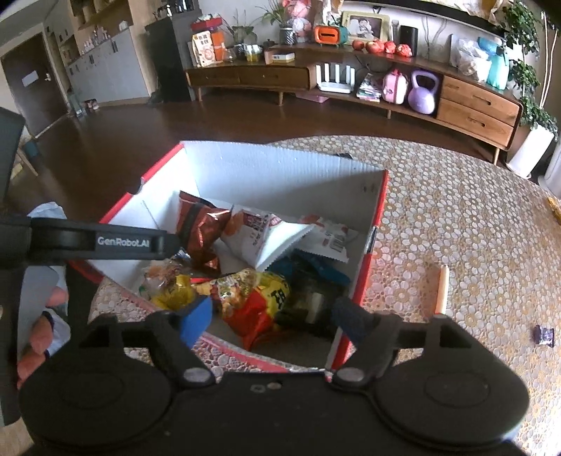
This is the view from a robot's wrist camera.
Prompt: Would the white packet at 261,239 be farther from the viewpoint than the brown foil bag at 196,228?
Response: nope

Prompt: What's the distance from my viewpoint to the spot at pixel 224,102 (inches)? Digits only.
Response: 76.7

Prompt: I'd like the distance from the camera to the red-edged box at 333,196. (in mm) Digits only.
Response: 301

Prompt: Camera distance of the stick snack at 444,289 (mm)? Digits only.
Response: 253

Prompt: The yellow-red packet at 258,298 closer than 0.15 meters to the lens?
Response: nope

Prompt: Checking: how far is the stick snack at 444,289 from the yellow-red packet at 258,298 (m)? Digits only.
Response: 0.214

